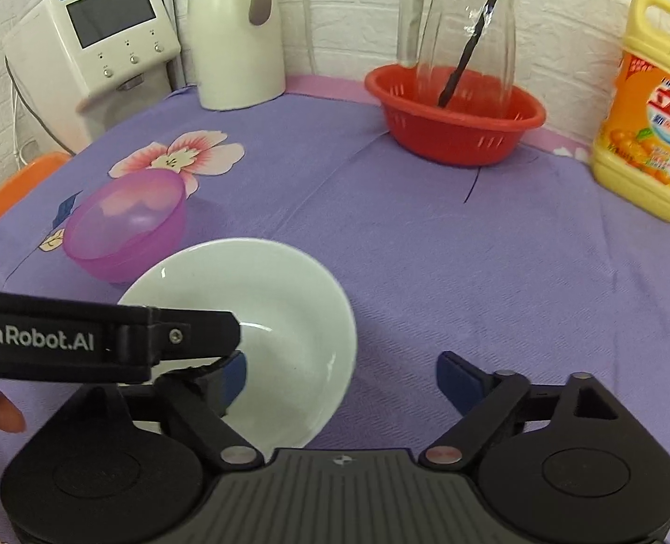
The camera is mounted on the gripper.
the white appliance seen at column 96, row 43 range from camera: 37.2 centimetres
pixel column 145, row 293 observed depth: 15.3 centimetres
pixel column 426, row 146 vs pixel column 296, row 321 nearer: pixel column 296, row 321
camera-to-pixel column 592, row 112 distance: 31.9 centimetres
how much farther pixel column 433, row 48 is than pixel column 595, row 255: 4.1 centimetres
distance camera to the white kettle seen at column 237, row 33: 35.0 centimetres
